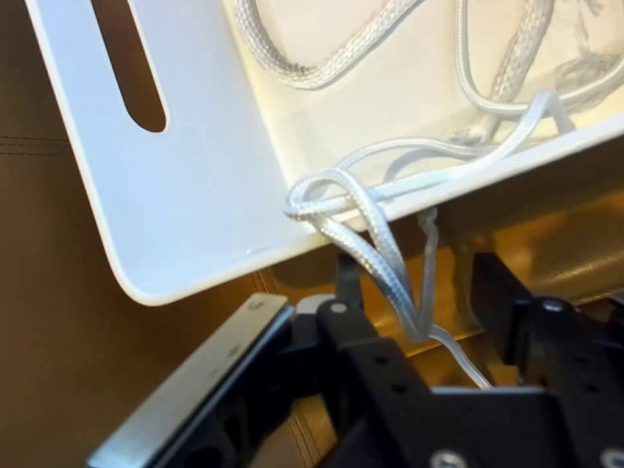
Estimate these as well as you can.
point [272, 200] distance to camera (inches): 13.0
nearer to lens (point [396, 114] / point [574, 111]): point [574, 111]
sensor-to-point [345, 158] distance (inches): 13.0
